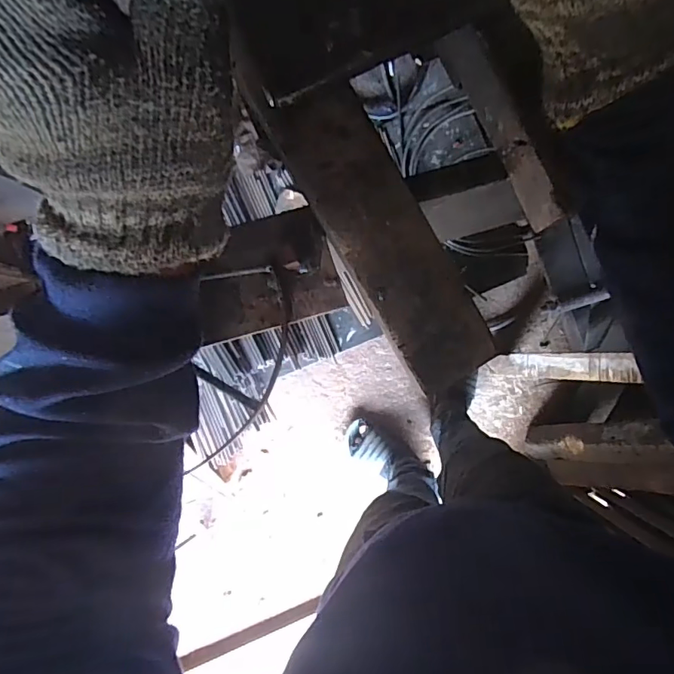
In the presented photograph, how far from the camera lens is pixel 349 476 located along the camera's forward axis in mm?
1264

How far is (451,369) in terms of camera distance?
10.61 inches

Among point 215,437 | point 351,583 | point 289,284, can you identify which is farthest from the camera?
point 215,437

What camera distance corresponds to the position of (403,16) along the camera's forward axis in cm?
26.9

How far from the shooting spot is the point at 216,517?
1.290 metres

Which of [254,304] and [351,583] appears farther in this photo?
[351,583]

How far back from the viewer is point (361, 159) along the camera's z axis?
27.4cm

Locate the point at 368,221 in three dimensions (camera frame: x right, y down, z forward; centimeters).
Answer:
(1.8, -6.0, 27.4)

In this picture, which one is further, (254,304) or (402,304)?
(254,304)

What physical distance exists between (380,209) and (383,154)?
29 millimetres

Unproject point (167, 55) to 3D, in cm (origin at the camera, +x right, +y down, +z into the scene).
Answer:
(-5.2, -8.9, 17.7)

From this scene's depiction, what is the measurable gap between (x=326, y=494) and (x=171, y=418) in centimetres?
110.3

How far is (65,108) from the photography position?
169 millimetres

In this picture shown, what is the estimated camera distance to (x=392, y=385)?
127.0cm

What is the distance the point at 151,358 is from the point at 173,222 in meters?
0.057

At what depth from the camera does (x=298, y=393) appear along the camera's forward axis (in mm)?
1283

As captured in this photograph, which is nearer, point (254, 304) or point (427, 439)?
point (254, 304)

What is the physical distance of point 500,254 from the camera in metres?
0.863

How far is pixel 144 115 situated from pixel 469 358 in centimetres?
18.1

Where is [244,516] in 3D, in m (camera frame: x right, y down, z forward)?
(-0.226, 0.452, 1.279)

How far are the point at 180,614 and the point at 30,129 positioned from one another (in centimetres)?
134.9

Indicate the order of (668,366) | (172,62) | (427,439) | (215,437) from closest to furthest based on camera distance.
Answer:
1. (172,62)
2. (668,366)
3. (215,437)
4. (427,439)

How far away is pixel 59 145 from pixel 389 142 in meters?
0.767
